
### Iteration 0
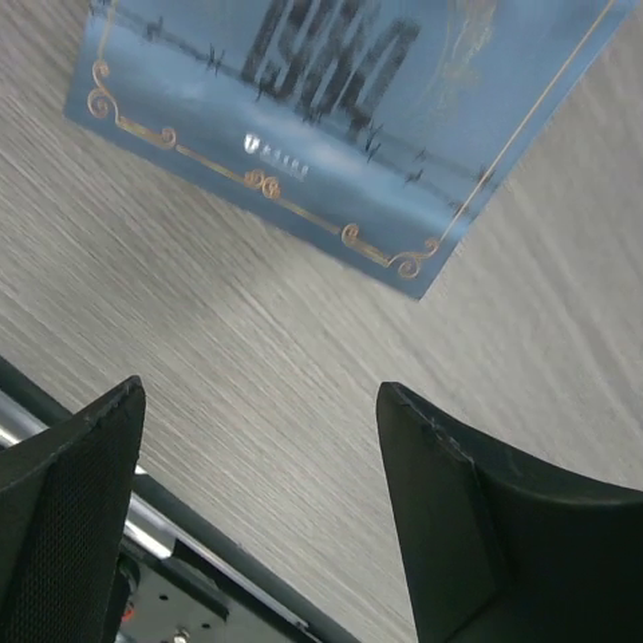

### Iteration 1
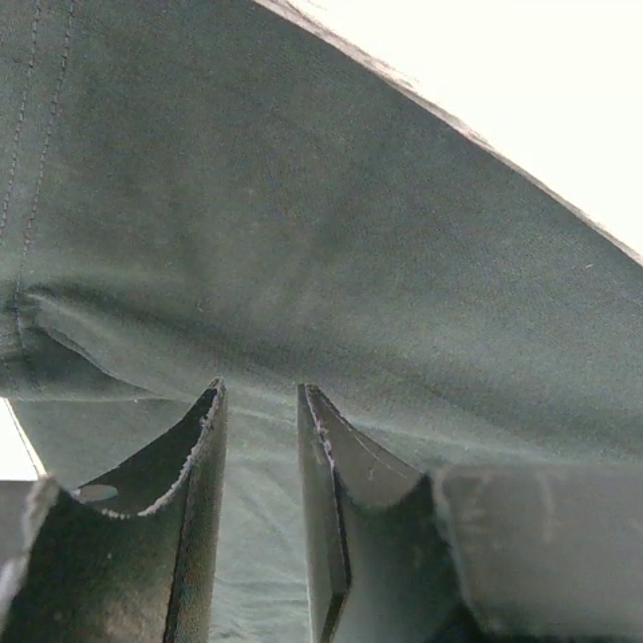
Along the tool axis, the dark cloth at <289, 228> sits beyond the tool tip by 35 mm.

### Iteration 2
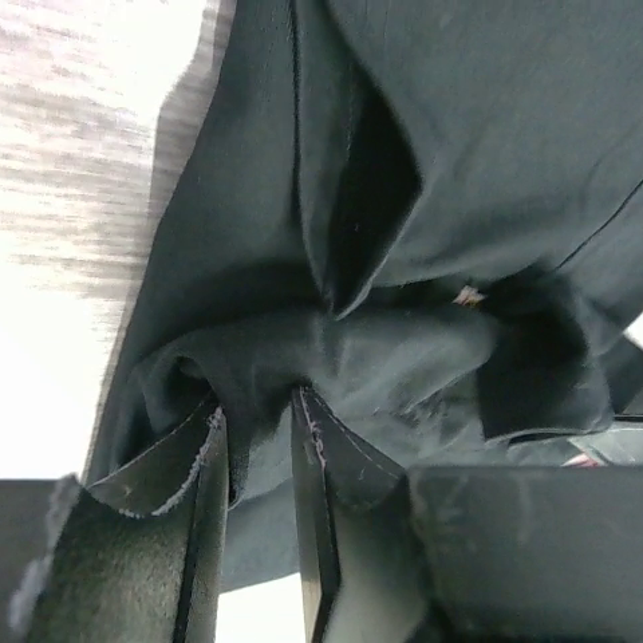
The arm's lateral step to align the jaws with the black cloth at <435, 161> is 51 mm right.
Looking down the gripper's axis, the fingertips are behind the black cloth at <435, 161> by 55 mm.
